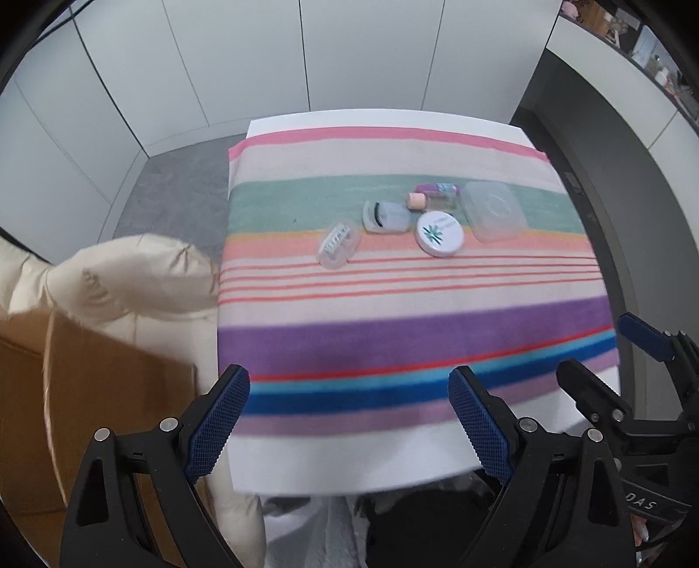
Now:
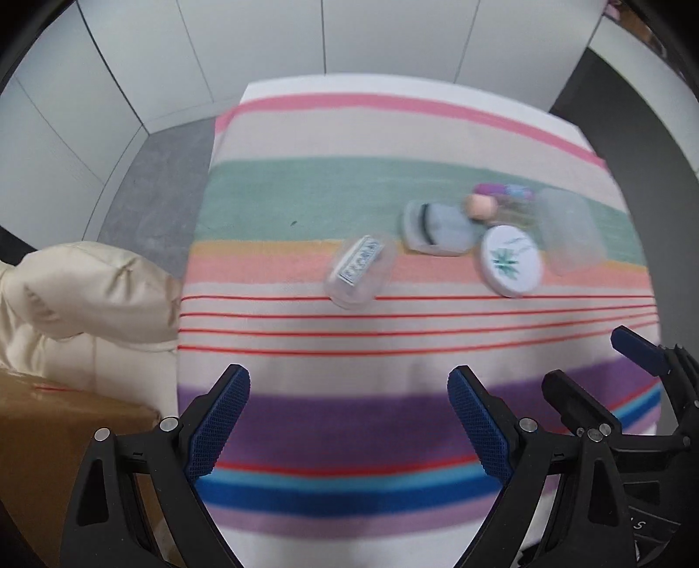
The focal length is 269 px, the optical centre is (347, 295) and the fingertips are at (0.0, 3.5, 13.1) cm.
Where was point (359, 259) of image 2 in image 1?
[335, 238]
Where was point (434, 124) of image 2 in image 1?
[389, 146]
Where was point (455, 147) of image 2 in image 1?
[403, 162]
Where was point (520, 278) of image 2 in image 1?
[443, 243]
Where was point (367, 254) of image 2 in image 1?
[340, 235]
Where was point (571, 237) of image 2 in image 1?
[489, 215]
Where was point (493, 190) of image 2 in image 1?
[428, 188]
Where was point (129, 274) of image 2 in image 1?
[187, 254]
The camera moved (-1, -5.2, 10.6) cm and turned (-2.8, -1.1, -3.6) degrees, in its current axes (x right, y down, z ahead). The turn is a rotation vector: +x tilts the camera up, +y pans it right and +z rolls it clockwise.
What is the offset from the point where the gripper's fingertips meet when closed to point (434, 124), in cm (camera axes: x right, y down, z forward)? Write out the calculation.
Same point in image 1: (389, 146)
Lens distortion: too large to triangulate
Estimated depth ≈ 23.2 cm
Right of the camera ≈ 9.2 cm
Down from the camera ≈ -18.1 cm
Offset = (right, down, depth) - fingertips = (9.2, -18.1, 23.2) - (0.0, 3.5, 13.1) = (9.2, -21.6, 10.1) cm
Between the fingers? no
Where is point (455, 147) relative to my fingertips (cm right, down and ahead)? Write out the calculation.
Same point in image 1: (403, 162)
Lens distortion: too large to triangulate
Estimated depth ≈ 22.2 cm
Right of the camera ≈ 10.7 cm
Down from the camera ≈ -14.6 cm
Offset = (right, down, depth) - fingertips = (10.7, -14.6, 22.2) - (0.0, 3.5, 13.1) = (10.7, -18.1, 9.1) cm
Between the fingers? no
